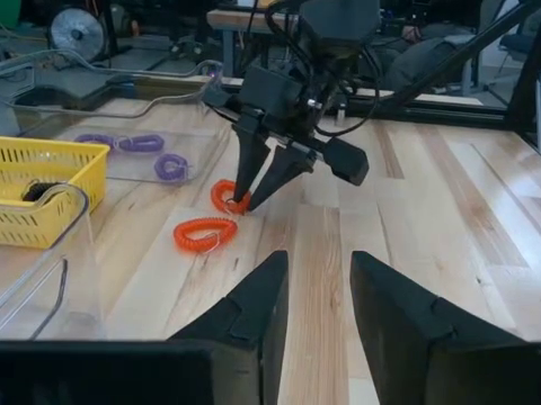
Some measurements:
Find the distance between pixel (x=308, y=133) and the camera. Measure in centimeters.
35.2 centimeters.
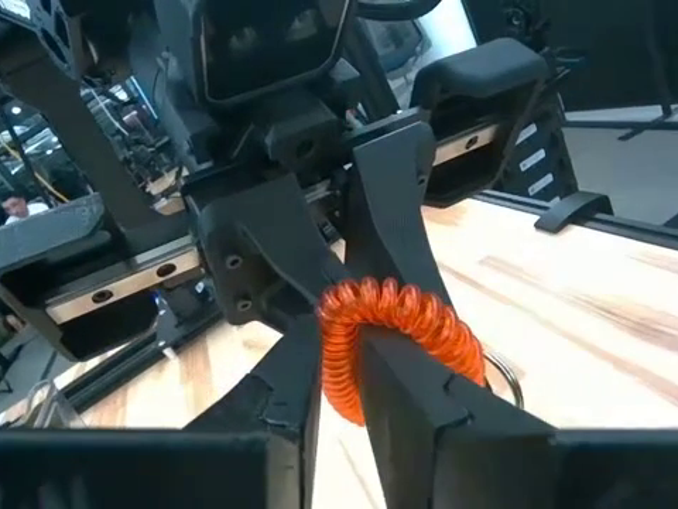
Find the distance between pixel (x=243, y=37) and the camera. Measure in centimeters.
11.8 centimeters.
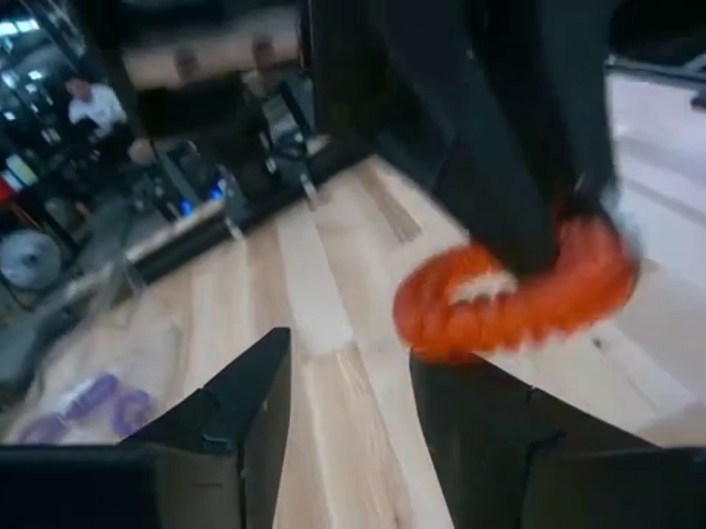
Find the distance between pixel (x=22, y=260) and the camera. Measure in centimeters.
341.2 centimeters.
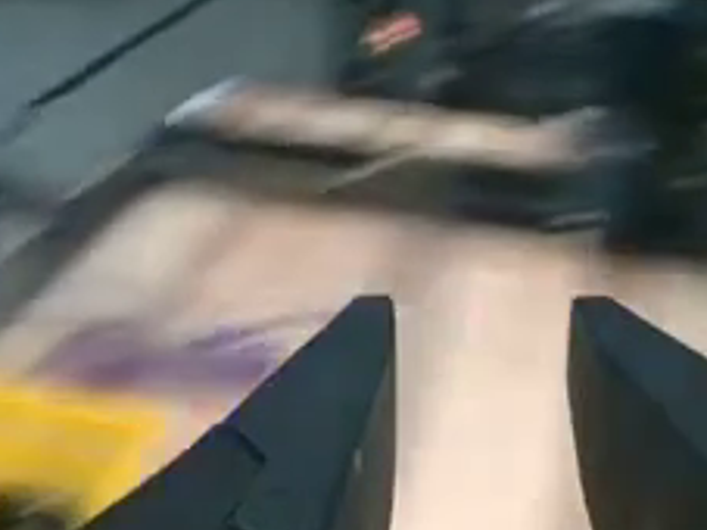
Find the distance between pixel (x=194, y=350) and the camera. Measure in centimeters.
54.6 centimeters.
